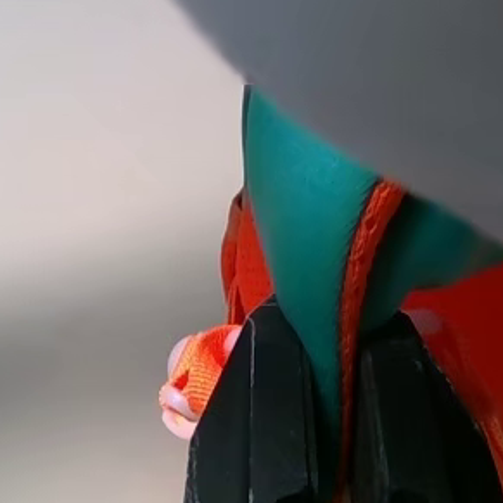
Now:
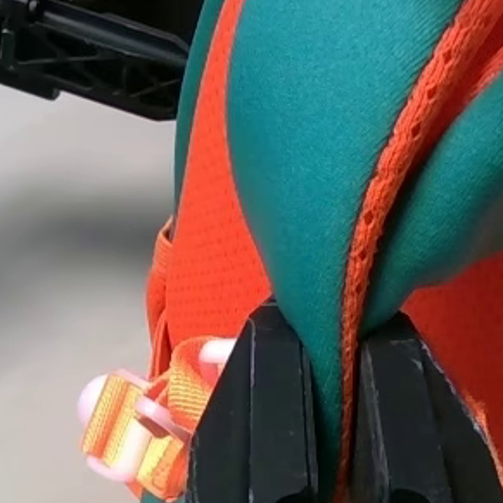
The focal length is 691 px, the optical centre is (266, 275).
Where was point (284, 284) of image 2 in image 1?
on the gripper
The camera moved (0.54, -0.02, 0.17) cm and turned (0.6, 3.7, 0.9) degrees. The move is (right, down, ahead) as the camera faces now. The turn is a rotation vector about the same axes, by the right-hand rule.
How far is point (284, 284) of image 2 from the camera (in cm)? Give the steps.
Same point in image 1: it moves with the camera, so can't triangulate
Depth by eye ≈ 11.1 cm
